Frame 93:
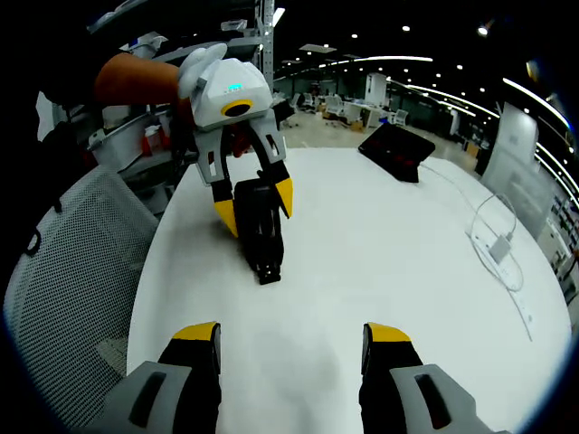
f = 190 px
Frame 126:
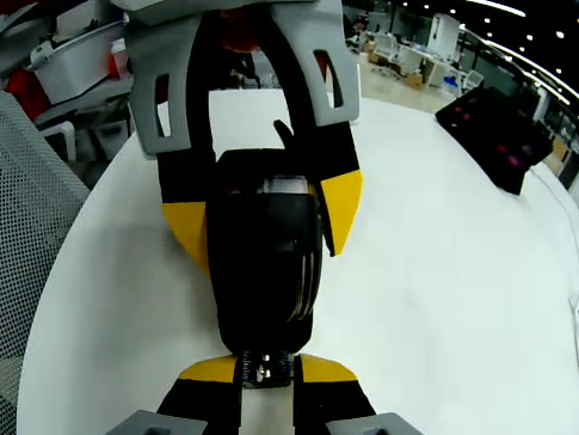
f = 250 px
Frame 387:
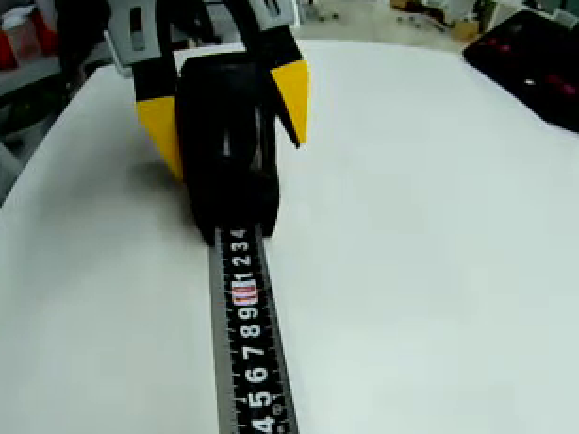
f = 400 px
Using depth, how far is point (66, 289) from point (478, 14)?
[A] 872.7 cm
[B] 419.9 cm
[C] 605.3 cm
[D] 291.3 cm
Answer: [B] 419.9 cm
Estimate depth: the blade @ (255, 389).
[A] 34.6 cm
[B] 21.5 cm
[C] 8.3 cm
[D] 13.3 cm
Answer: [D] 13.3 cm
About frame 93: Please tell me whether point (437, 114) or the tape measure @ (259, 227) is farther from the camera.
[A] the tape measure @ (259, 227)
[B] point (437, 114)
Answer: [B] point (437, 114)
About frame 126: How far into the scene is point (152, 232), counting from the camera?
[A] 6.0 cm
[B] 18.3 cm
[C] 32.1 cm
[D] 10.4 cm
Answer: [B] 18.3 cm
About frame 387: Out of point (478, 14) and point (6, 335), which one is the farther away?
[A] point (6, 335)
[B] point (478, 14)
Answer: [B] point (478, 14)
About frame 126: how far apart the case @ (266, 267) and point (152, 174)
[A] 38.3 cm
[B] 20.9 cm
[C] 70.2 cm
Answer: [B] 20.9 cm
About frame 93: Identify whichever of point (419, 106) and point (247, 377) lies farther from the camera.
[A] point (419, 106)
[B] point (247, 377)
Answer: [A] point (419, 106)
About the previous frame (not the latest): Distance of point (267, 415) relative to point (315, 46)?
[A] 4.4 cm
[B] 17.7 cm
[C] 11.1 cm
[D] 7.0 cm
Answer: [B] 17.7 cm
